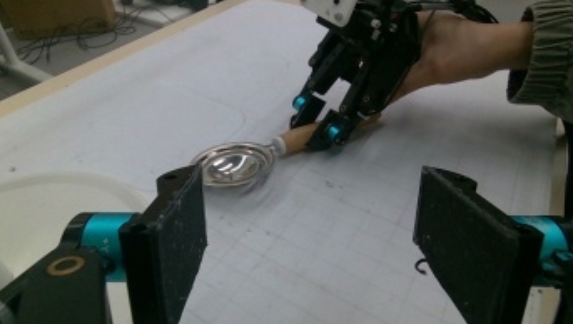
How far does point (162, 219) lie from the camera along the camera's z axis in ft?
0.24

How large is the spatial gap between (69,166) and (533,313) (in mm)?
372

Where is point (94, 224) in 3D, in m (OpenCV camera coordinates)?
(-0.041, 0.013, 0.075)

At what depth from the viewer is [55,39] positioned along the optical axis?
2.02 metres

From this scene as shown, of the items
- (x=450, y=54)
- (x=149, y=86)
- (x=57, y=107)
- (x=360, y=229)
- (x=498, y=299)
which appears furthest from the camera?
(x=149, y=86)

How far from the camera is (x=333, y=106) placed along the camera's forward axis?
1.319ft

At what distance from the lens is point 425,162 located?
0.34 metres

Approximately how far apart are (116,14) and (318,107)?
2.33 metres

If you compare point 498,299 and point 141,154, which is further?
point 141,154

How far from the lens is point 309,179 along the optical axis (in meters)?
0.31

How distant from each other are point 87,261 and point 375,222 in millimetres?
238

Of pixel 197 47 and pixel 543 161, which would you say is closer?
pixel 543 161

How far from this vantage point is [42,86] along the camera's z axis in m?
0.43

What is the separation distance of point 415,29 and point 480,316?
265 mm

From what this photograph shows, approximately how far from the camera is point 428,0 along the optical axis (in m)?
0.30

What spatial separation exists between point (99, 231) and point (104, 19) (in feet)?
7.90

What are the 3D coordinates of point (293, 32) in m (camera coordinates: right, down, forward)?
(0.010, -0.198, 0.560)

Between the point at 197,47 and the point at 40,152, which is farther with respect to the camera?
the point at 197,47

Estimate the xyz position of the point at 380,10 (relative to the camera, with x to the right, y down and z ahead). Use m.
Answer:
(0.069, -0.112, 0.272)

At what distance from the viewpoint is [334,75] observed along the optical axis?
0.34 meters

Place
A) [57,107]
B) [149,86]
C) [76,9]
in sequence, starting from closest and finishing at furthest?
1. [57,107]
2. [149,86]
3. [76,9]

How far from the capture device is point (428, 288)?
9.31 inches

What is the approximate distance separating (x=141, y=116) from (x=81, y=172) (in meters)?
0.09
